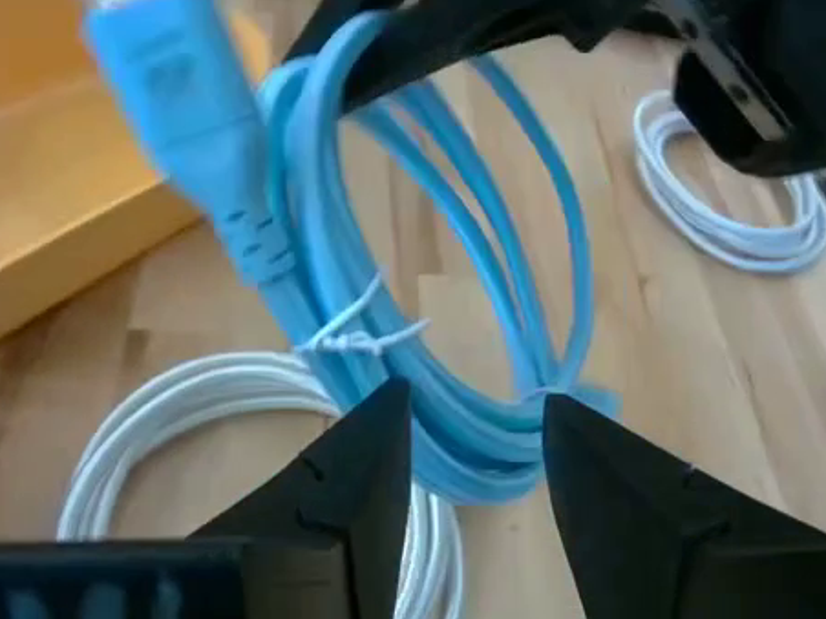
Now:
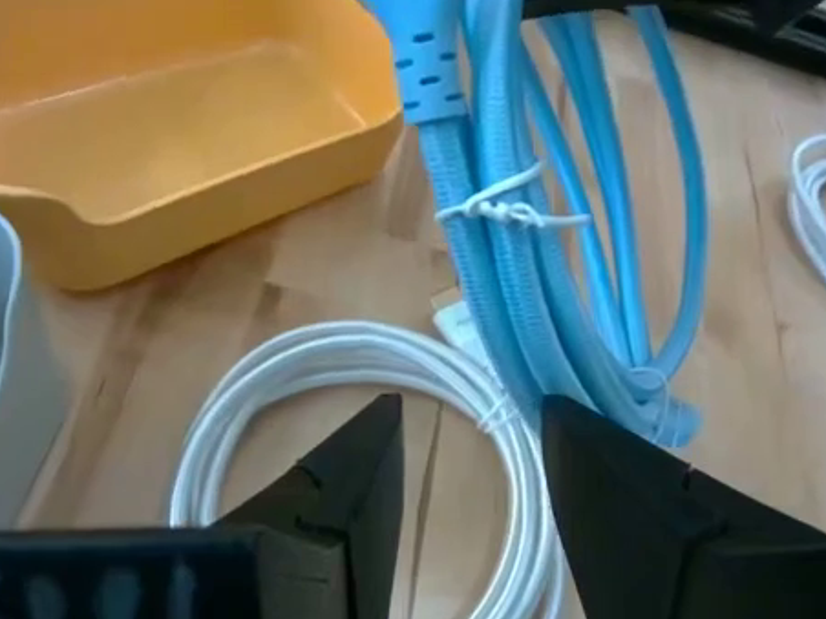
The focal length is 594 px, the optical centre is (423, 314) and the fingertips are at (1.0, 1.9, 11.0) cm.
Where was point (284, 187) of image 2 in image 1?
[128, 230]
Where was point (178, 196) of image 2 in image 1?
[2, 264]
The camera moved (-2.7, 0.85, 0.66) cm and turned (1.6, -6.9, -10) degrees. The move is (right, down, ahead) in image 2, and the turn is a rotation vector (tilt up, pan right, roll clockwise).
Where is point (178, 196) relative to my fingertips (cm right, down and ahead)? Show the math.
In image 1: (2, 264)
Lens distortion: small
Corrected for the turn = (2, 264) rotated by (-1.6, 6.9, 10) degrees = (114, 223)
Shift in x = 114 − 178 = -64 px
Pixels from centre = 114 − 423 = -309 px
Depth = (focal length × move right − pixels from centre × move ahead) / shift = (594 × (-2.7) − (-309) × 0.66) / (-64) = (-1603.8 − (-203.94)) / (-64) = -1399.86 / (-64) = 21.9 cm
Right of the camera = (x − centre x) × depth / focal length = (178 − 423) × 21.9 / 594 = -9.0 cm
Down from the camera = (y − centre y) × depth / focal length = (196 − 314) × 21.9 / 594 = -4.4 cm
From the fingertips = (right, down, depth) − fingertips = (-9.0, -4.4, 21.9) − (1.0, 1.9, 11.0) = (-10.0, -6.3, 10.9) cm
Between the fingers? no
